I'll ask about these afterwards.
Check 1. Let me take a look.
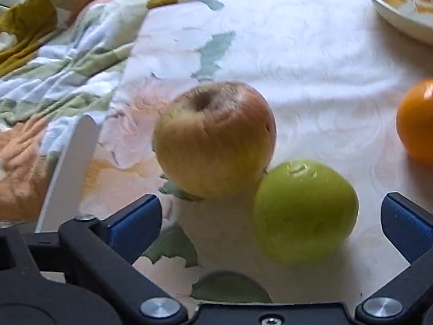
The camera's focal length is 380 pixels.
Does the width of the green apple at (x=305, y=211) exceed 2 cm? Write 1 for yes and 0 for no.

1

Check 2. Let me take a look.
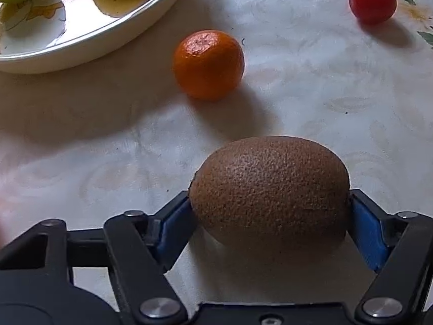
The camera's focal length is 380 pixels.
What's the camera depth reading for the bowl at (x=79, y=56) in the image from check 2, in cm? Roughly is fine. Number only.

18

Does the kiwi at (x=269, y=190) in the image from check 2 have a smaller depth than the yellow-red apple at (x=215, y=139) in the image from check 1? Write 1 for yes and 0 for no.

1

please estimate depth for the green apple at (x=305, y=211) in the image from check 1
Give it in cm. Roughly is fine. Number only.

17

